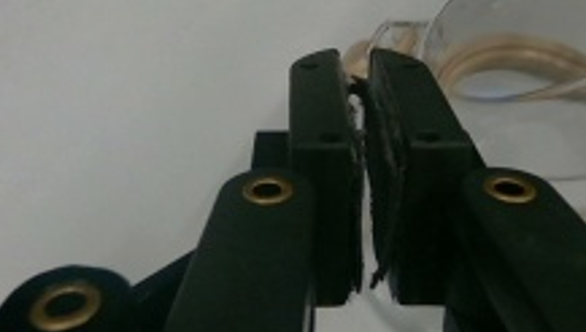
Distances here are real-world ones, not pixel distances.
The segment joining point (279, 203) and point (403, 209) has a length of 0.8 inches.
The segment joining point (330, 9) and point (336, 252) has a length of 9.8 inches.
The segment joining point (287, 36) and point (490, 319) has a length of 9.6 inches.
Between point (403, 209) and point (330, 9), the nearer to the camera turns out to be point (403, 209).
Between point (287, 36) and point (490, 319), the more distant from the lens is point (287, 36).
